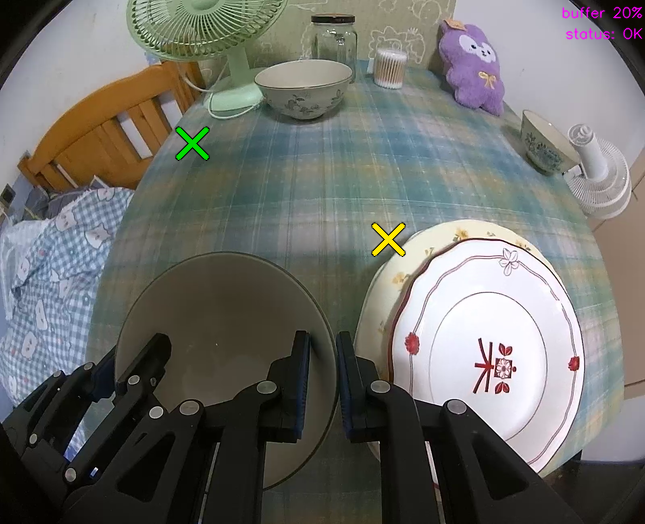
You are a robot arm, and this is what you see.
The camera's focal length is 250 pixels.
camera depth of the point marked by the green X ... 284 mm
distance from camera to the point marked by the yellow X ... 207 mm
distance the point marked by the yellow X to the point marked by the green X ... 299 mm
